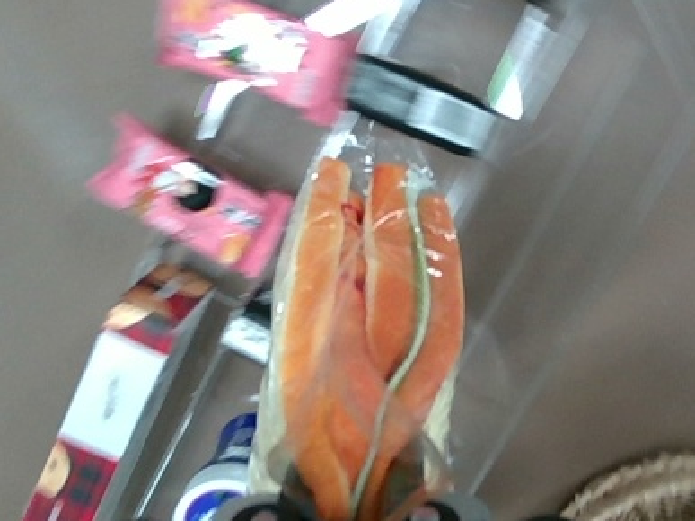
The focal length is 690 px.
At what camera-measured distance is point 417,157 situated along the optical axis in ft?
1.552

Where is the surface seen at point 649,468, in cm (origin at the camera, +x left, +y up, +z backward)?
(-21.7, -14.9, -48.6)

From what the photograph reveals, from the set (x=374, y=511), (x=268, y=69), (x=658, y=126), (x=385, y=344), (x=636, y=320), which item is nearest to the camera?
(x=374, y=511)

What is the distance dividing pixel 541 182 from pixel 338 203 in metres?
0.332

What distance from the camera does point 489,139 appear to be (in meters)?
0.331

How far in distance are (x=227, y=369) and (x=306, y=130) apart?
180 millimetres

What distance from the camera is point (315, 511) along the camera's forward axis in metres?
0.125

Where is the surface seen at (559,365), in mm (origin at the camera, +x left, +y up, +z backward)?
(-156, -77, -501)

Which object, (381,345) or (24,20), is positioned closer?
(381,345)

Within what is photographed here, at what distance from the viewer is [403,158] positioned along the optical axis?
1.550ft

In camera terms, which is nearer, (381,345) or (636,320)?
(381,345)

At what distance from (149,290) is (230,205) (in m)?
0.070

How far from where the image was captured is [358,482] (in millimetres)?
130

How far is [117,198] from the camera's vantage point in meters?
0.439

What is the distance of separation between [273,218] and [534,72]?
0.199 metres

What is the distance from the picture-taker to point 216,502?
1.189ft

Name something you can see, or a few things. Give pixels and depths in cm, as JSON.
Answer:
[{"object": "sandwich", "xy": [372, 327], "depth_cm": 15.0}]

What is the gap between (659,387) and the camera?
0.496 meters
